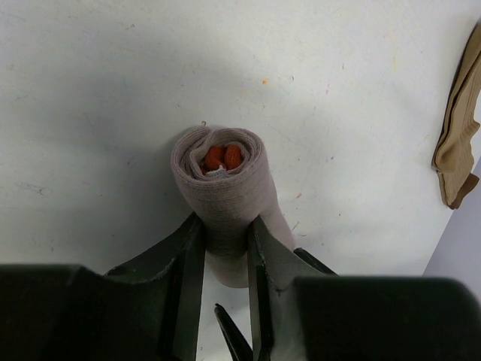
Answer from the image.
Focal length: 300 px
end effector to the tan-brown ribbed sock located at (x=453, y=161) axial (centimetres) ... 19
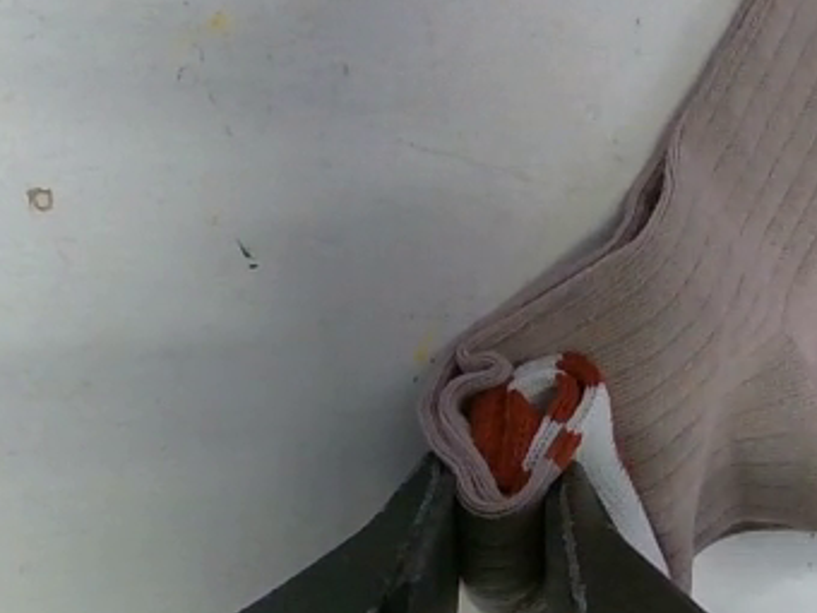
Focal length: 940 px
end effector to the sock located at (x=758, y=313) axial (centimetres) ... 4
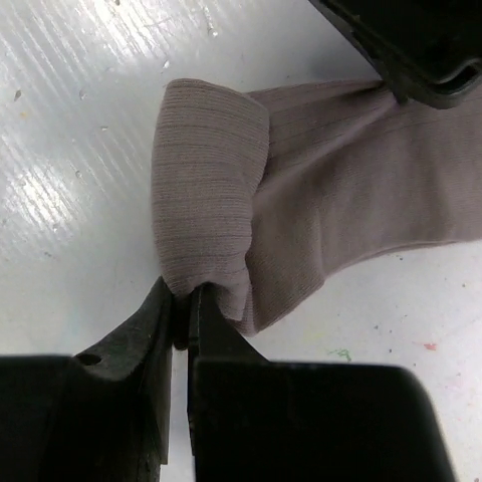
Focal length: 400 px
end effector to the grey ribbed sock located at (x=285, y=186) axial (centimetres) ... 3
